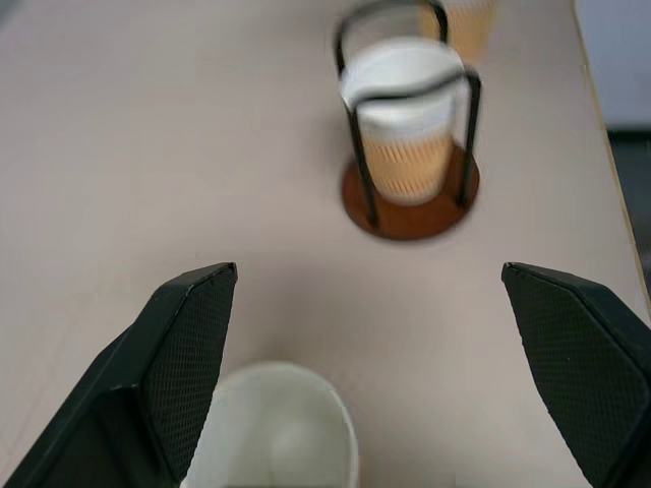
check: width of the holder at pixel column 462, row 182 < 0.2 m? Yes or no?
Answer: Yes.
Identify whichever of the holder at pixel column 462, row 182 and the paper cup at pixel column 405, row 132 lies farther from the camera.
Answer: The holder is more distant.
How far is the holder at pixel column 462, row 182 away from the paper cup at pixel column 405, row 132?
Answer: About 0.077 m apart.
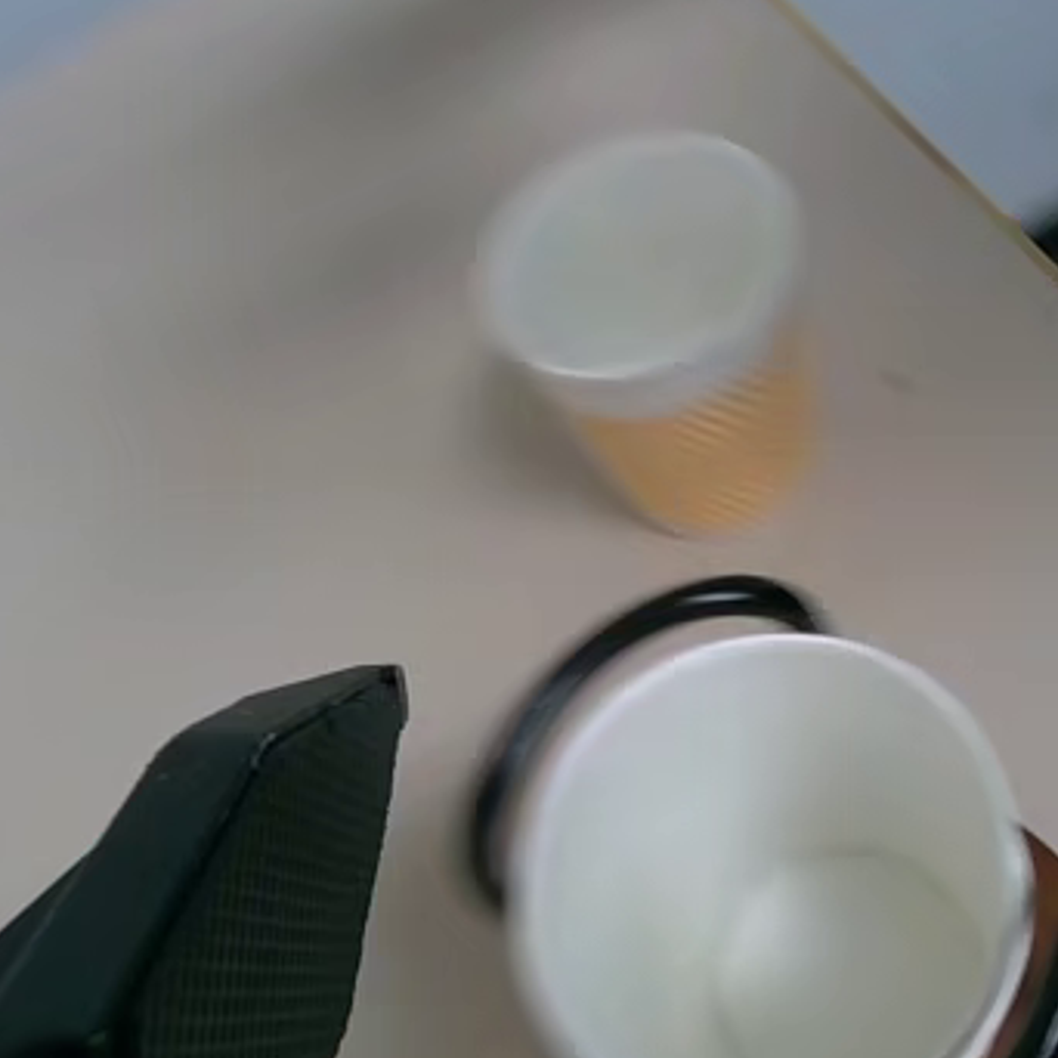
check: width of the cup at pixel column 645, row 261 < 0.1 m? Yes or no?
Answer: Yes.
